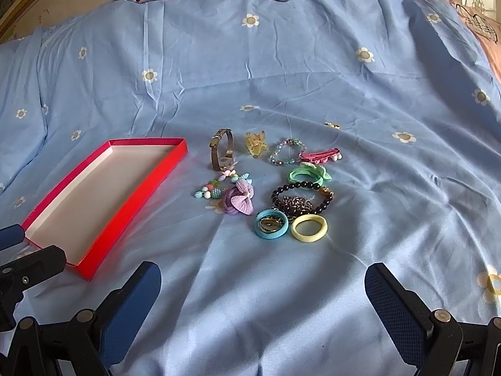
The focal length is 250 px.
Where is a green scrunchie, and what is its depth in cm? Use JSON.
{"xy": [310, 170], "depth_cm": 31.1}
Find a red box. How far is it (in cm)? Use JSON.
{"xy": [84, 215], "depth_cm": 30.9}
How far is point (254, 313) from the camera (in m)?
0.173
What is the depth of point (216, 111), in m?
0.542
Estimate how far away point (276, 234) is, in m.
0.237
